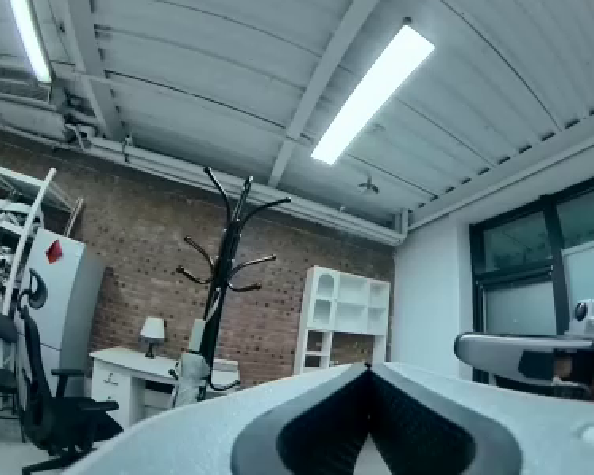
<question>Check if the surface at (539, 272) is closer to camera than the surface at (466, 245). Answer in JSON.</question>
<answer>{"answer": true}</answer>
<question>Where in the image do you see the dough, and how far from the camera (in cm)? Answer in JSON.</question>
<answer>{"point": null, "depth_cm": null}</answer>
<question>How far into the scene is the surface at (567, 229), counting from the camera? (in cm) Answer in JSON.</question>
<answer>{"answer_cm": 126}</answer>
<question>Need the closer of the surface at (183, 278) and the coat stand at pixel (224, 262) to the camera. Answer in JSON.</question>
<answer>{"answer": "coat stand at pixel (224, 262)"}</answer>
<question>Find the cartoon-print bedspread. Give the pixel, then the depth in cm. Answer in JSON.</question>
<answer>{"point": null, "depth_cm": null}</answer>
